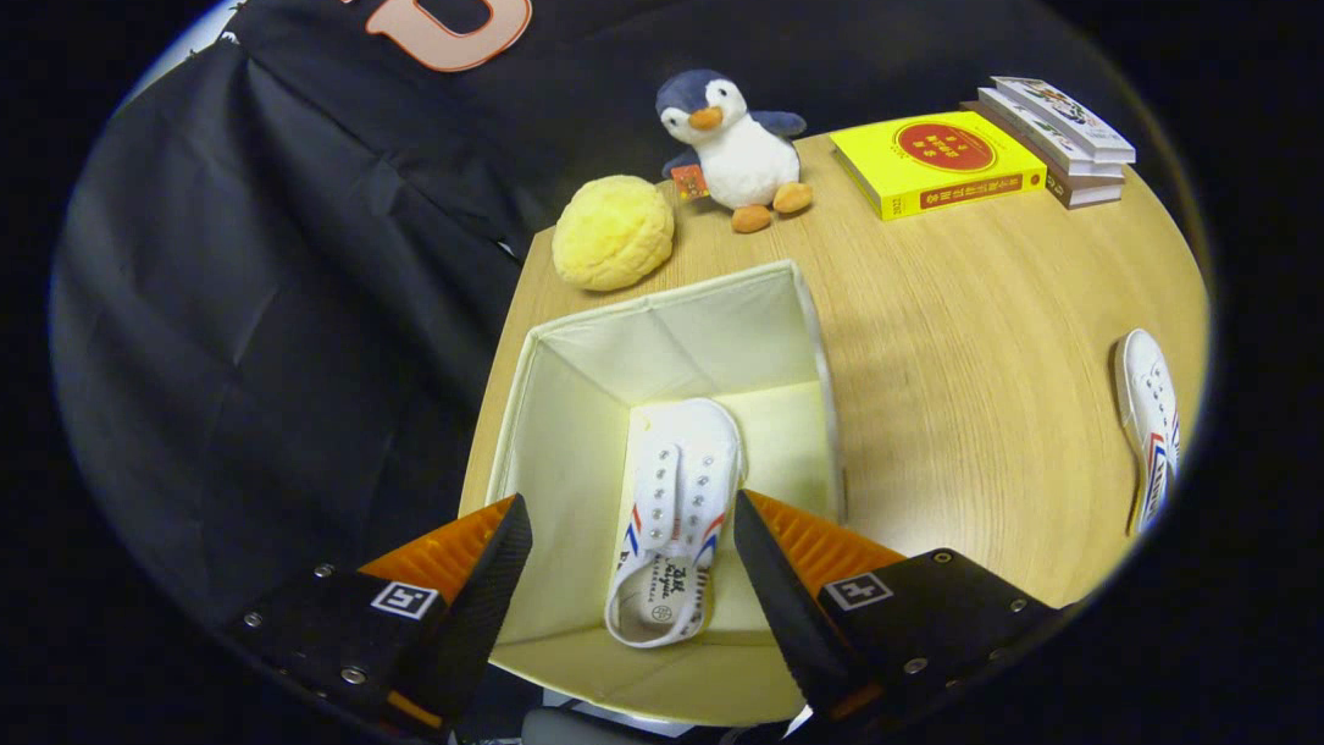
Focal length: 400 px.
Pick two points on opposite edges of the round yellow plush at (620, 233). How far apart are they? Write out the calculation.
Actual size ≈ 14.6 cm
Endpoints: (554, 233), (674, 233)
Size in the image = 674 - 554 = 120 px
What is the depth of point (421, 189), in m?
0.769
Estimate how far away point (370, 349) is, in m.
0.760
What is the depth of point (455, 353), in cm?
94.8
